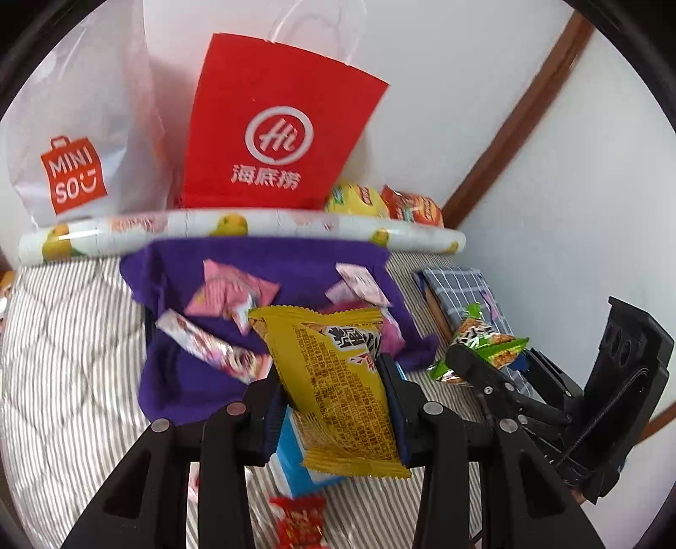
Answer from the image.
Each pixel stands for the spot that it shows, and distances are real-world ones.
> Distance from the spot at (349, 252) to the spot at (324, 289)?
Somewhere around 7.9 cm.
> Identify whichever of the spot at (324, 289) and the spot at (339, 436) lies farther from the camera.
The spot at (324, 289) is the more distant one.
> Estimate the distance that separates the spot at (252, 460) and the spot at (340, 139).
~35.8 cm
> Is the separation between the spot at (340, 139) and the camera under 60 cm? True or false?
True
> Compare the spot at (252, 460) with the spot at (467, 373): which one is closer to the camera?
The closer one is the spot at (252, 460).
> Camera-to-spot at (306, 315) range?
Estimated at 11.5 cm.
